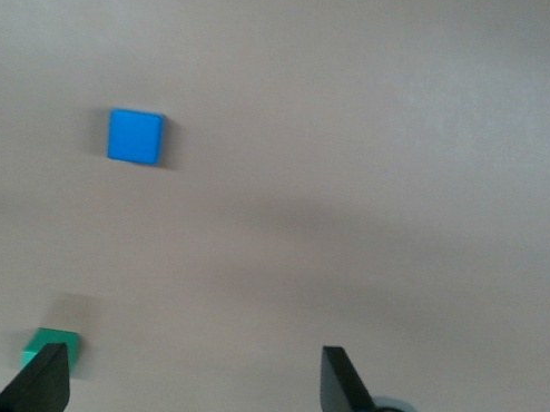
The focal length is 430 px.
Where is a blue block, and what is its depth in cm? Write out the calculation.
Position in the image: (134, 130)
Edges: (108, 133), (160, 140)
Apparent size = √((160 - 108)² + (140 - 133)²) = 52 px
Actual size ≈ 5.2 cm
Distance from the camera = focal length × actual size / apparent size = 430 × 5.2 / 52 = 43.0 cm
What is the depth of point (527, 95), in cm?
49.3
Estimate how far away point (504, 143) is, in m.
0.51
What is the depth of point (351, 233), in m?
0.52
